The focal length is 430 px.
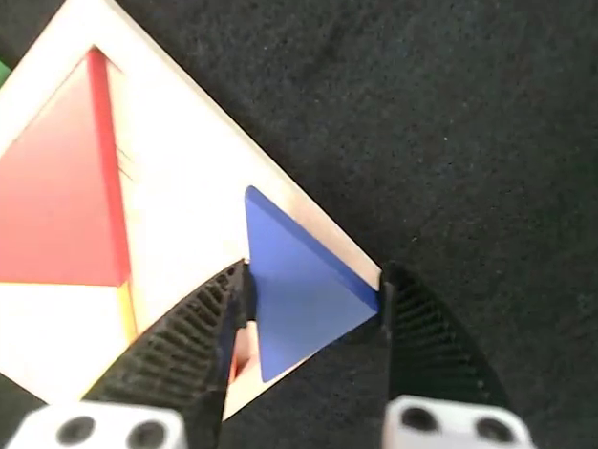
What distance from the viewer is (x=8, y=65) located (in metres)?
0.117

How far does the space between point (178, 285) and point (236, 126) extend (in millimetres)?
57

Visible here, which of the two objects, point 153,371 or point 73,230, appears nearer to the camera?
point 153,371

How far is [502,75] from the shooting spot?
0.119m

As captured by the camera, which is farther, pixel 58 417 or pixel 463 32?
pixel 463 32

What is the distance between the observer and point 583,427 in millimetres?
175

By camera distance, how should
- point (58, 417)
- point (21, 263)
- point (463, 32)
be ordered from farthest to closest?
point (21, 263)
point (463, 32)
point (58, 417)

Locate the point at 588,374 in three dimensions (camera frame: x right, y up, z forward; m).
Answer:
(0.108, -0.056, 0.164)

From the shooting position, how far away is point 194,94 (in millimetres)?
117

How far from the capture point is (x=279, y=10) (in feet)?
0.369

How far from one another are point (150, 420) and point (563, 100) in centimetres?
12.9

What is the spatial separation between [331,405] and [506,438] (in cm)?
10.3

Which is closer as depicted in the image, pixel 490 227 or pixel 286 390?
pixel 490 227

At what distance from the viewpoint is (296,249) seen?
0.120 meters

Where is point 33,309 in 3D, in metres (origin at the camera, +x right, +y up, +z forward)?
(-0.089, -0.028, 0.146)

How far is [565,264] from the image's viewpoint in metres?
0.144

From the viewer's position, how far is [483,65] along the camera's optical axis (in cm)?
11.8

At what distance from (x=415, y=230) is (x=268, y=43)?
71 millimetres

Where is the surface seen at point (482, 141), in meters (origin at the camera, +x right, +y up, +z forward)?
(0.053, 0.024, 0.126)

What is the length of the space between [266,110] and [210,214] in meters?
0.036

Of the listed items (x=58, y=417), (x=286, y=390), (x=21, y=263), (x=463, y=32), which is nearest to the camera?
(x=58, y=417)

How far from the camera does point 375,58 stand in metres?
0.117

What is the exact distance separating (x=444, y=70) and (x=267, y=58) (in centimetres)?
4.8
